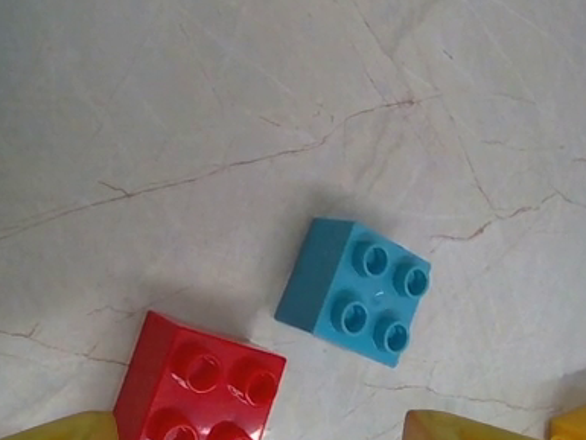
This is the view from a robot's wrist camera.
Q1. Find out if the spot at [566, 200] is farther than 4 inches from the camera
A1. Yes

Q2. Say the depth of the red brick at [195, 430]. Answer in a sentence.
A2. Seen from the camera, the red brick at [195, 430] lies at a depth of 5.2 inches.

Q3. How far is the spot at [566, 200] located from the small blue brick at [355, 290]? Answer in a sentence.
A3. Taking depth into account, the spot at [566, 200] and the small blue brick at [355, 290] are 4.9 inches apart.

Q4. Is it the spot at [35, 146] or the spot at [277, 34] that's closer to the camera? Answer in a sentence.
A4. Between the spot at [35, 146] and the spot at [277, 34], the lens is nearest to the spot at [35, 146].

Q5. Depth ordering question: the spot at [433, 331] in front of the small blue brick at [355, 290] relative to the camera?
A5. No

